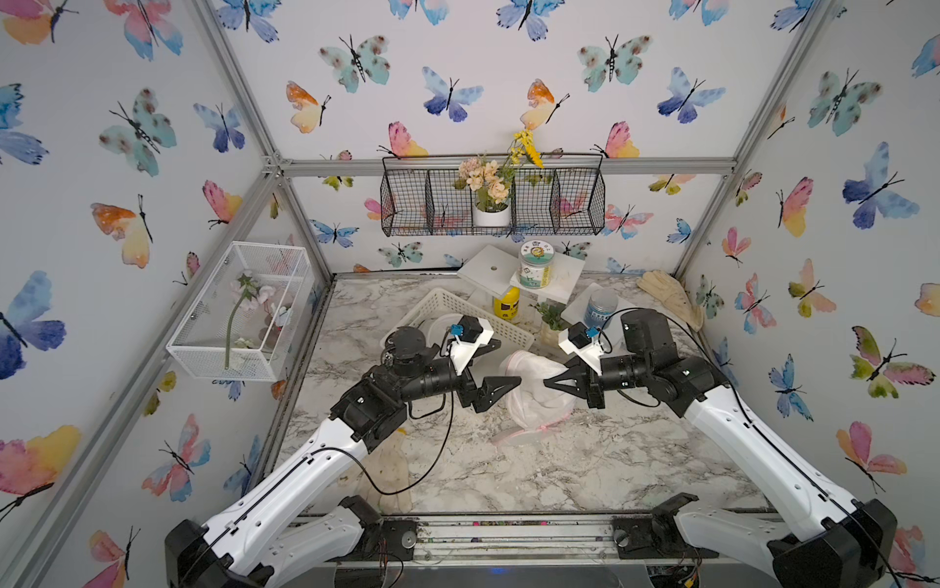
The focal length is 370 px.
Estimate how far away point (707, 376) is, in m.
0.53
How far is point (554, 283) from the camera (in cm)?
90.5
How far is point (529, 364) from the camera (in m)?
0.67
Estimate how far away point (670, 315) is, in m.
1.13
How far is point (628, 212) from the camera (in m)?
1.10
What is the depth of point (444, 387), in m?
0.58
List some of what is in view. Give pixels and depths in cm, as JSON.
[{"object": "white tiered shelf", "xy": [493, 271], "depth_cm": 103.3}, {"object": "small green potted plant", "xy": [551, 313], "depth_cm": 100.9}]
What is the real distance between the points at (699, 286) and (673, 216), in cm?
24.2
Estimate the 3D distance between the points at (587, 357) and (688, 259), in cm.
78.9
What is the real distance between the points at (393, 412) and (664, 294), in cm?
98.2
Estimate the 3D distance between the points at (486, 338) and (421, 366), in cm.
10.5
